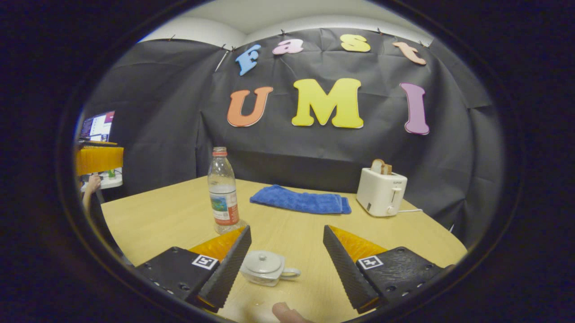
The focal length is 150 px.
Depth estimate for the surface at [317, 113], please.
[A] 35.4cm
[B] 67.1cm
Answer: [B] 67.1cm
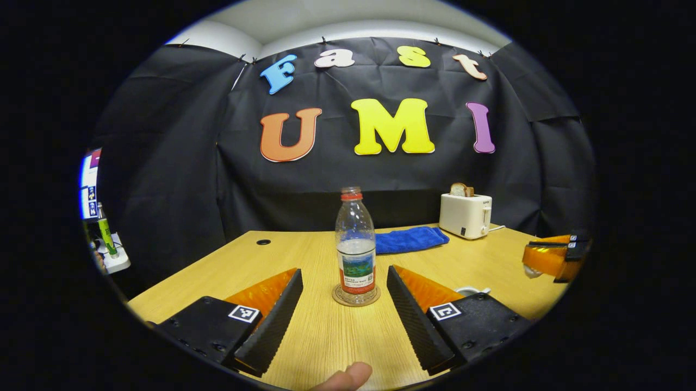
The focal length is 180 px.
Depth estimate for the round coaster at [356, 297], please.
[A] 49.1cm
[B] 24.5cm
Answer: [B] 24.5cm
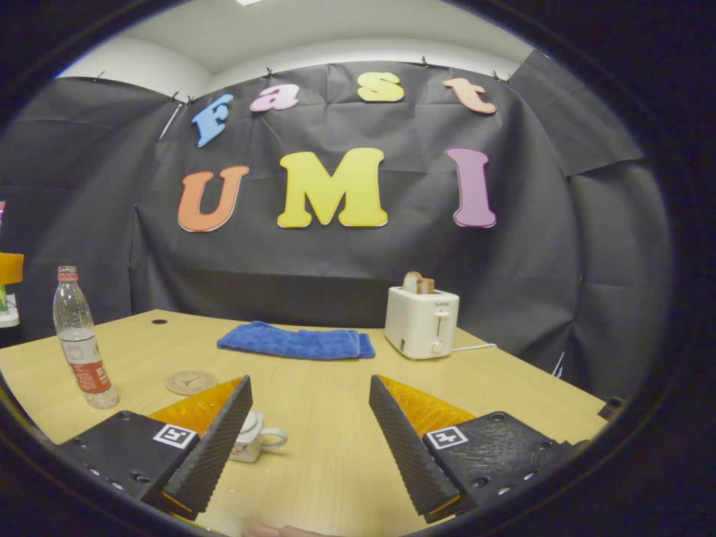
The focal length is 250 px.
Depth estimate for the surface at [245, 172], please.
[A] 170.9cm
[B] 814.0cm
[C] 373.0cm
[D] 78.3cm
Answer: [D] 78.3cm
